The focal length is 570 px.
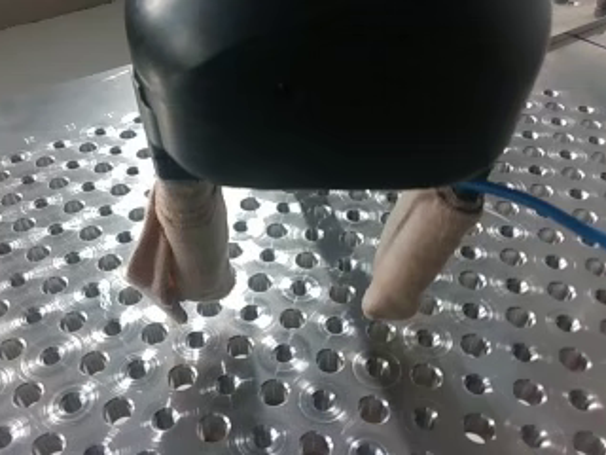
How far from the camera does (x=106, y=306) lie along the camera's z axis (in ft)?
0.624

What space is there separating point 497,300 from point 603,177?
0.094 m

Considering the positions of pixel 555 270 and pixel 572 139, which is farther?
pixel 572 139

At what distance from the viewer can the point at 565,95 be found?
0.298m

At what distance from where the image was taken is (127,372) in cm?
17.0

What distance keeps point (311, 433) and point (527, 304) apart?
8.5 centimetres

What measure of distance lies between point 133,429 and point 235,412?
1.12 inches

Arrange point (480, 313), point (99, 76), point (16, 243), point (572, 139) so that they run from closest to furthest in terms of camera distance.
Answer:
point (480, 313) < point (16, 243) < point (572, 139) < point (99, 76)

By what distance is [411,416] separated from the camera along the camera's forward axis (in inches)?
6.26

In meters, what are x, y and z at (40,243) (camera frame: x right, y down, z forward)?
(-0.100, 0.006, 0.214)

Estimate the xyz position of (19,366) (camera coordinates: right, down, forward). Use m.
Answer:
(-0.086, 0.042, 0.171)

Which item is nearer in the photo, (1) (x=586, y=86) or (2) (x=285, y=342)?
(2) (x=285, y=342)

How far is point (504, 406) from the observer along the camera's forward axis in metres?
0.162

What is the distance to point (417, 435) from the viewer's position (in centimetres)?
15.5

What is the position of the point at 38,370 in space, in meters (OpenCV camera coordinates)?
(-0.080, 0.043, 0.170)

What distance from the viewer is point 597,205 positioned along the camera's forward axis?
230 mm

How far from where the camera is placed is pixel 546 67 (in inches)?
12.72

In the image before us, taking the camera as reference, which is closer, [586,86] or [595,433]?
[595,433]

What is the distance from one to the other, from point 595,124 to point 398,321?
162 mm

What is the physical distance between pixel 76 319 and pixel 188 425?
2.30 inches

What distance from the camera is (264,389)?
0.166m

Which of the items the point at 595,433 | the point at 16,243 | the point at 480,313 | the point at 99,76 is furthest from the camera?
the point at 99,76

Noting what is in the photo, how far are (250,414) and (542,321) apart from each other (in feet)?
0.316
